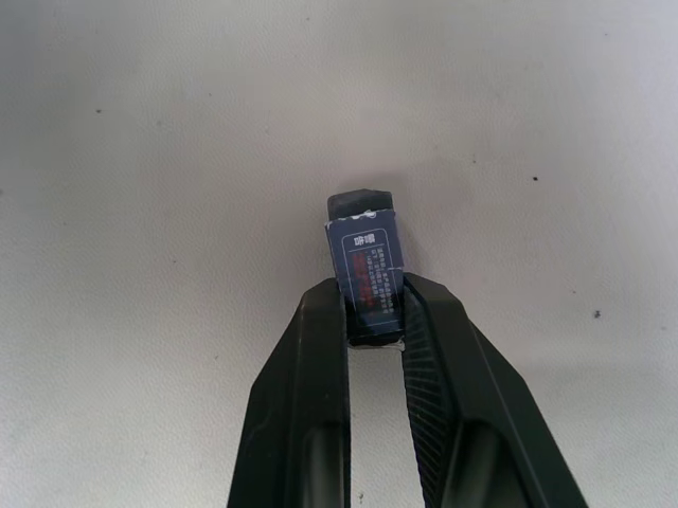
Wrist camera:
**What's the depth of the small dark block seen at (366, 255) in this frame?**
9.0 cm.

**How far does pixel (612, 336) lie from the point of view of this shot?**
10.5 cm.

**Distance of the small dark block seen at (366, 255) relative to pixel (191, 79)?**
6.5 cm.

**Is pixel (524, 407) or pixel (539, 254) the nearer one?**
Pixel (524, 407).

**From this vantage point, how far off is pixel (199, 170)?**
10.5 cm.

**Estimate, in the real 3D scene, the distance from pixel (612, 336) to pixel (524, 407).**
6.0 cm.

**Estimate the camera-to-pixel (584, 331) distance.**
10.5 cm.

